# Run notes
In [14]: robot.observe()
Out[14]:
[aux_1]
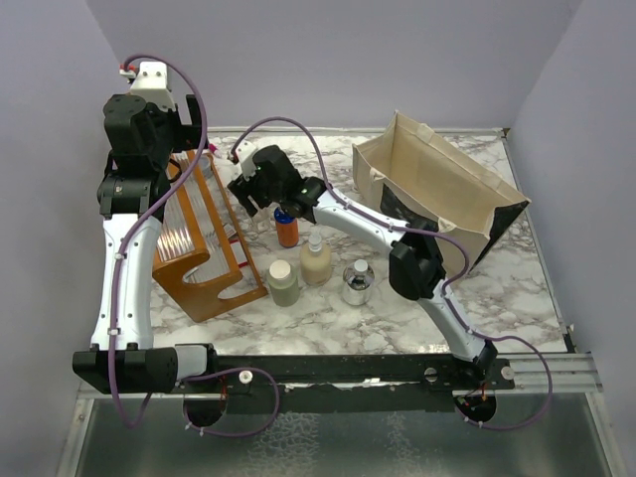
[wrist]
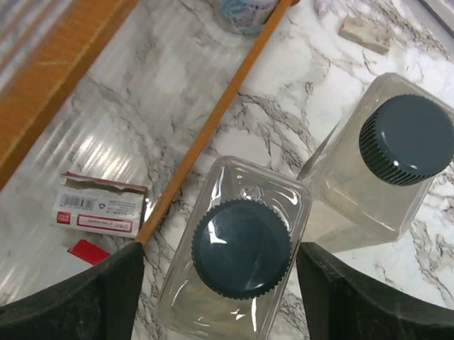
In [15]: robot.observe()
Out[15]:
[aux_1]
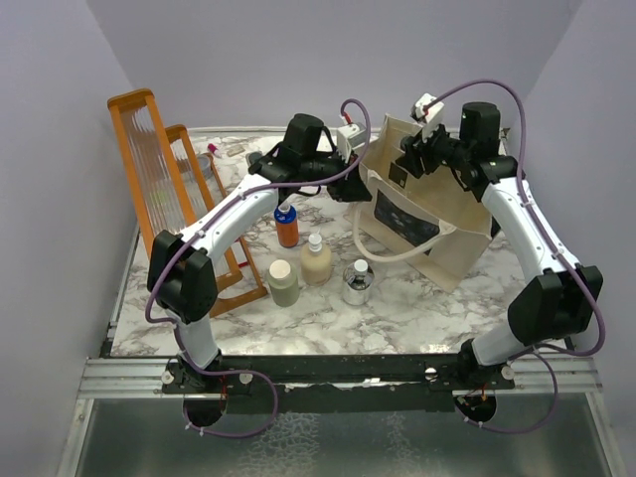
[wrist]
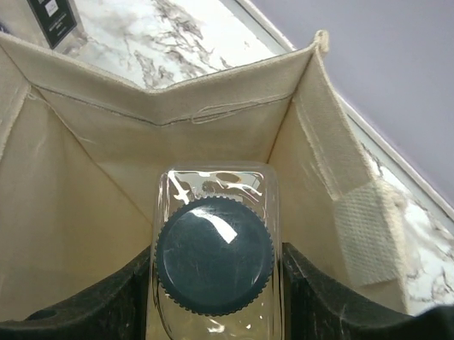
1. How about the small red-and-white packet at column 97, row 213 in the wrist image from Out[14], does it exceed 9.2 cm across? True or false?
False
